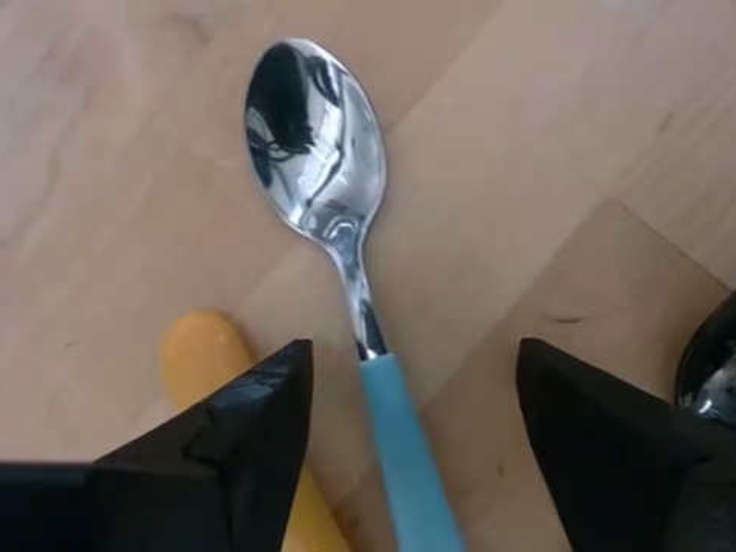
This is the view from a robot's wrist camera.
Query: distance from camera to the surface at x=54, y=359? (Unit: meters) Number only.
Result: 0.111
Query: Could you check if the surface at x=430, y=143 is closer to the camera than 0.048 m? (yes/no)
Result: no
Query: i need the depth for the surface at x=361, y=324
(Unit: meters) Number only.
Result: 0.104
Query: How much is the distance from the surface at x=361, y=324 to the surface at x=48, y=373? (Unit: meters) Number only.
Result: 0.072
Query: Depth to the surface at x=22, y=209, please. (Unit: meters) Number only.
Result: 0.114
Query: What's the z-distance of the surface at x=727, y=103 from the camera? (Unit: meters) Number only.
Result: 0.102
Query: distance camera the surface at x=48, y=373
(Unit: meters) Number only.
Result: 0.111
